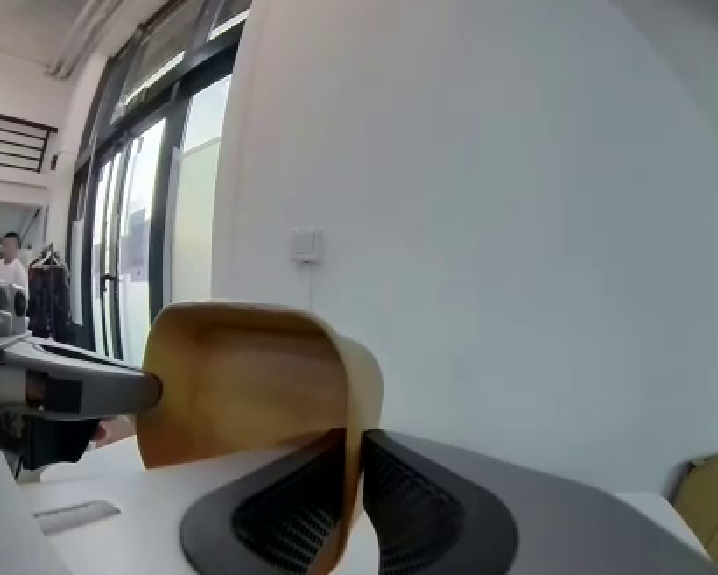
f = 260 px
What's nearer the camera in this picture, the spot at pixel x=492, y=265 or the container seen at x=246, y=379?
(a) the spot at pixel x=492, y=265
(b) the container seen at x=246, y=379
b
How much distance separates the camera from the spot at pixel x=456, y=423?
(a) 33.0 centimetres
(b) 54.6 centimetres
b
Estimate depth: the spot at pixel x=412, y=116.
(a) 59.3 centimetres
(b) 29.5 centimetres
a
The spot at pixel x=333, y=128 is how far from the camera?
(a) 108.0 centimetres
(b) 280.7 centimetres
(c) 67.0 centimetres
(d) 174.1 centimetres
c
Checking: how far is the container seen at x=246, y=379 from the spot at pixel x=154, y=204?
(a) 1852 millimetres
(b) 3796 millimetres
a
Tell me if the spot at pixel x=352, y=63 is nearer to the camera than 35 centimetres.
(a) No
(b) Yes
a
